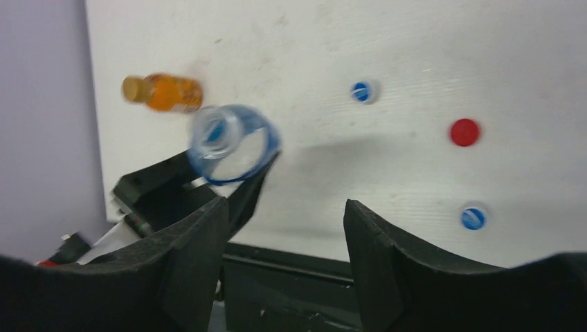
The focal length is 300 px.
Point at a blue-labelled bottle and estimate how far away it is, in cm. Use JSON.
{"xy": [235, 144], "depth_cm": 21.1}
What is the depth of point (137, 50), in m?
0.613
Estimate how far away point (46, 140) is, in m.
0.641
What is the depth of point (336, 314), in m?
0.443
